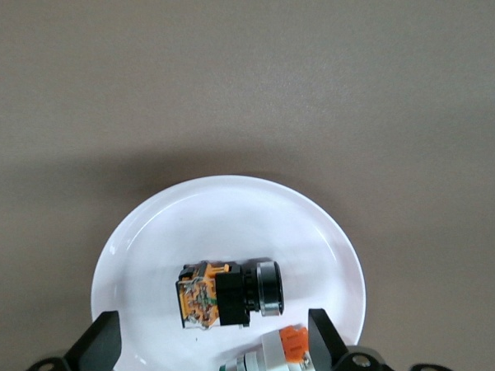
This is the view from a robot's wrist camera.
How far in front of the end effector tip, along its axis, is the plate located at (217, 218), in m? 0.059 m.
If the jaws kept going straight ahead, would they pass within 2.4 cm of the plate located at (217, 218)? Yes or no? No.
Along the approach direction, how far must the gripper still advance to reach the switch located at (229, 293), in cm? 3.7 cm.
